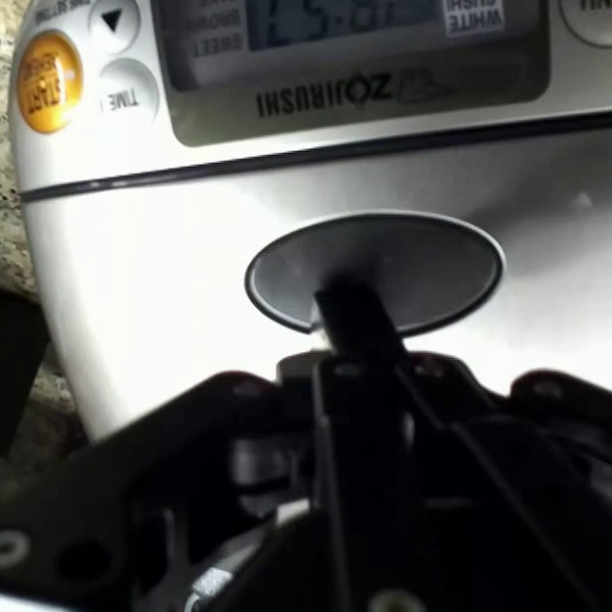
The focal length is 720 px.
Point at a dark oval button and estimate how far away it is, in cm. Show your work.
Position in the image: (433, 265)
Edges: (248, 268), (500, 278)
Span in the image = √((500 - 248)² + (278 - 268)²) = 252 px
Actual span ≈ 5.9 cm
Depth = focal length · actual span / span in the image = 720 · 5.9 / 252 = 16.9 cm
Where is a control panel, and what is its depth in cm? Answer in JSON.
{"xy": [346, 15], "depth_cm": 16.0}
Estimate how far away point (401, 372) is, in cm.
12.9
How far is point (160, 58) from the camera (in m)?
0.17
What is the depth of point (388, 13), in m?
0.16
